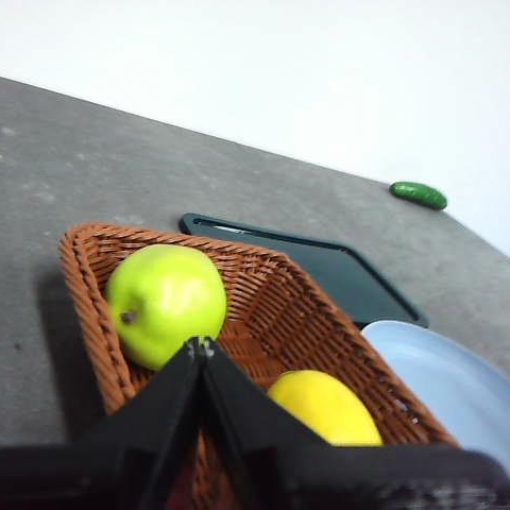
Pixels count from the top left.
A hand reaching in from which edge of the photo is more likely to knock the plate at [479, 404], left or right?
Right.
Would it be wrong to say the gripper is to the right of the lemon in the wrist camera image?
Yes.
